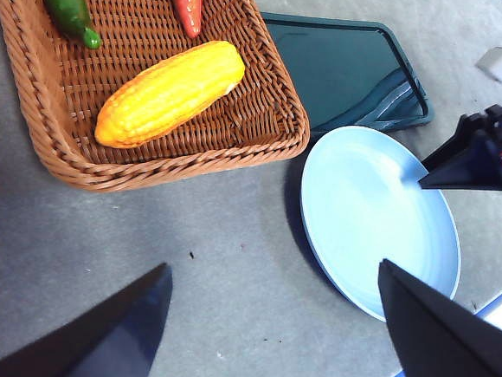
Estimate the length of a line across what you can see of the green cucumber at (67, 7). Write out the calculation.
Actual size ≈ 2.7 cm
Endpoints: (49, 14), (85, 1)
Size in the image = √((85 − 49)² + (14 − 1)²) = 38 px
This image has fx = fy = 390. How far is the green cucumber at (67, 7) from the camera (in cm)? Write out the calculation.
Depth = focal length × actual size / size in the image = 390 × 2.7 / 38 = 27.7 cm
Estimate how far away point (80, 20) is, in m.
0.285
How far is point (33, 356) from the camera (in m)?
0.074
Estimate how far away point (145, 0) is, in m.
0.359
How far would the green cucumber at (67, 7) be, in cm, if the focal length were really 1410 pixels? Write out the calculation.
Depth = focal length × actual size / size in the image = 1410 × 2.7 / 38 = 100.2 cm
